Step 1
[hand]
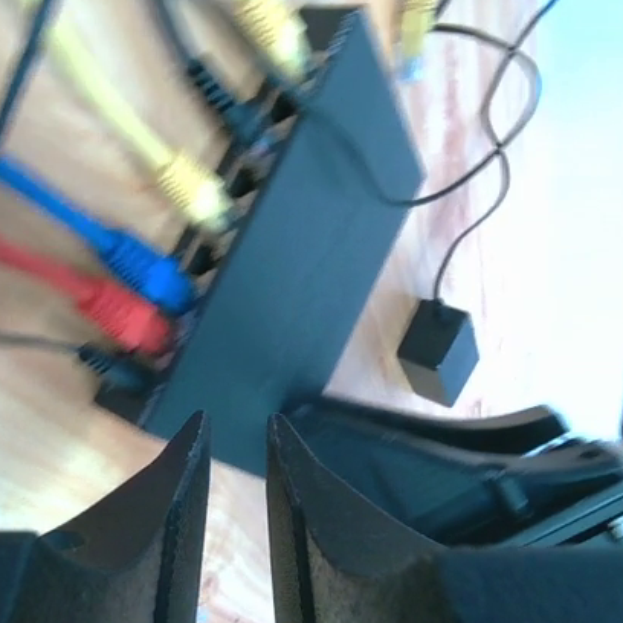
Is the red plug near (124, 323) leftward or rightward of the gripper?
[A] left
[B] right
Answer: A
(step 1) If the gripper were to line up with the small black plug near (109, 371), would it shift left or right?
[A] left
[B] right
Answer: A
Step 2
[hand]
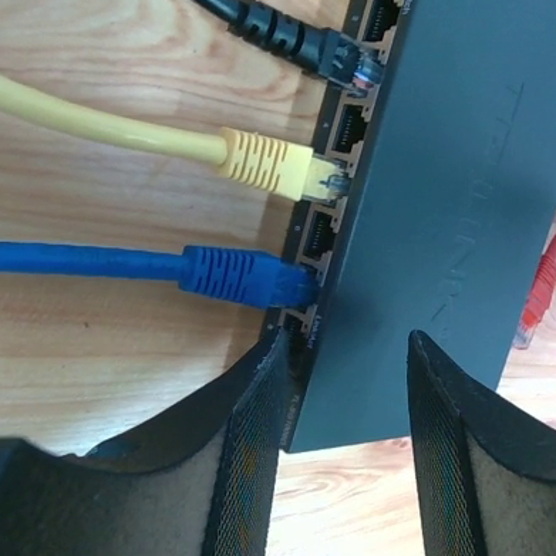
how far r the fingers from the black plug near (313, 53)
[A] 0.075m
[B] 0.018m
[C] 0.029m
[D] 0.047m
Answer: A
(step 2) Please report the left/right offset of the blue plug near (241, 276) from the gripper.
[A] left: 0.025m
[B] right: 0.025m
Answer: A
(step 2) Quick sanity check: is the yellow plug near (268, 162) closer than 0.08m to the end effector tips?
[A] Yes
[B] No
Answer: A
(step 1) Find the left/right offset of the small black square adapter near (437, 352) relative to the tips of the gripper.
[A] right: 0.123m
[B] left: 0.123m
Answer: A
